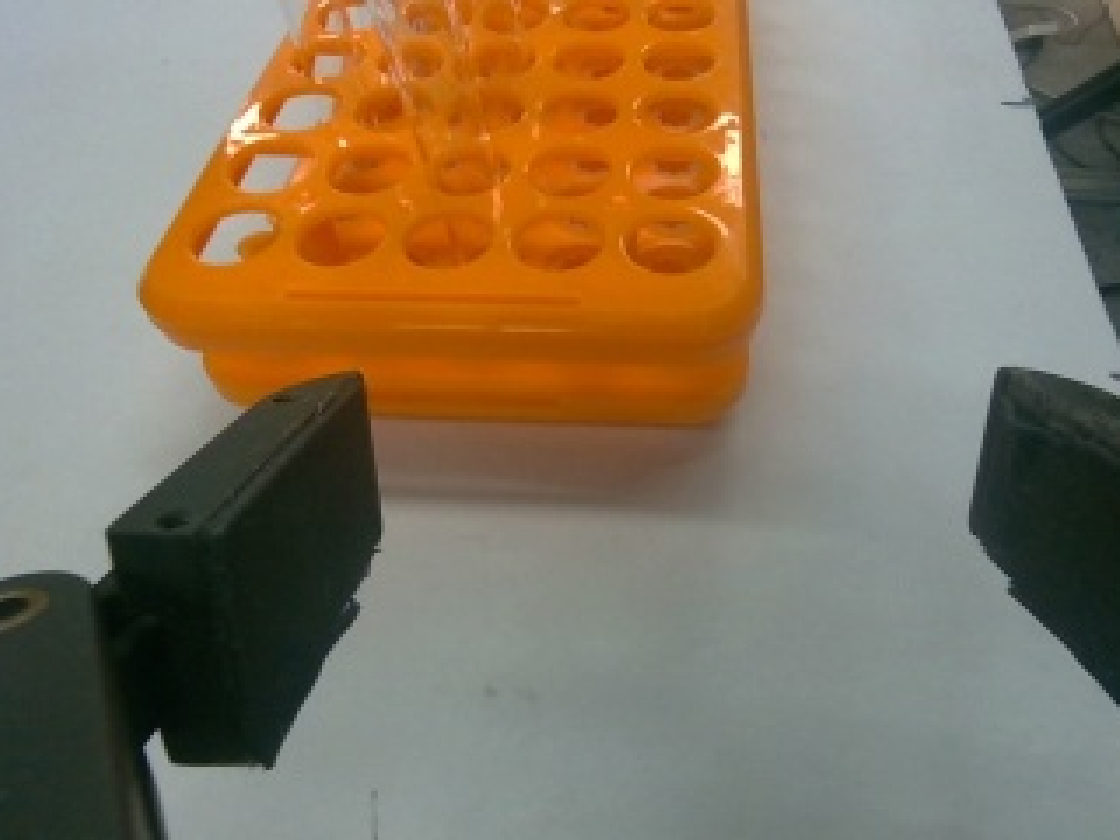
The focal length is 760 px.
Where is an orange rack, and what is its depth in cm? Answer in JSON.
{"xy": [544, 295], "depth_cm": 14.5}
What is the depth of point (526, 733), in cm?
14.3
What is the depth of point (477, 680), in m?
0.149
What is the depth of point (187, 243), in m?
0.155
